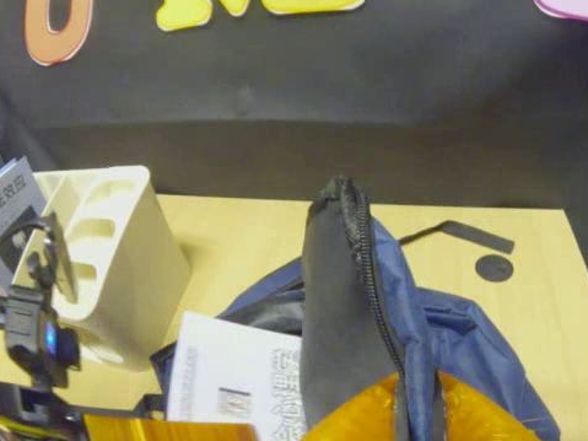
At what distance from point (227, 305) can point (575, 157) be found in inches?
23.06

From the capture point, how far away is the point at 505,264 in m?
0.54

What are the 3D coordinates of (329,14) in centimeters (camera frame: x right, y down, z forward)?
(2.8, -32.2, 49.5)

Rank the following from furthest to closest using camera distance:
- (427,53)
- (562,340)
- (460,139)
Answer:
(460,139) > (427,53) > (562,340)

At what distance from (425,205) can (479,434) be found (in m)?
0.64

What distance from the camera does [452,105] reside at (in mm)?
518

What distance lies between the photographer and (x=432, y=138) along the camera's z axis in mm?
571

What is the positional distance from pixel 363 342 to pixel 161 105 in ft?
2.23

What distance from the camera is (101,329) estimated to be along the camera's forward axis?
1.333 feet

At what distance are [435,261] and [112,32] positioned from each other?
746mm

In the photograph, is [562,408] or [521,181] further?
[521,181]

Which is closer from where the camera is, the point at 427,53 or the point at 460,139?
the point at 427,53

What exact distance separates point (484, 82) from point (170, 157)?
584 millimetres

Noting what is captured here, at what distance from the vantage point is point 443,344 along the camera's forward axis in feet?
1.31

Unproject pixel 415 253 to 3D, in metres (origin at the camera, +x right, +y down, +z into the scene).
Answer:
(0.187, 0.057, 0.601)

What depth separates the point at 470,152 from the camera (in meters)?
0.57

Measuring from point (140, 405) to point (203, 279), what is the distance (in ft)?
0.85

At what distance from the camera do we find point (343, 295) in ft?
0.54

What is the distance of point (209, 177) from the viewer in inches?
30.59

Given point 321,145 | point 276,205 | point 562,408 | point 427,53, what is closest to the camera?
point 562,408

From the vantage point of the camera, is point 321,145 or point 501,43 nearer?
point 501,43

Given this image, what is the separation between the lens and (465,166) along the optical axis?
0.59 m

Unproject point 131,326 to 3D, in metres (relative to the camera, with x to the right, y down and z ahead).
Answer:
(-0.214, 0.142, 0.467)
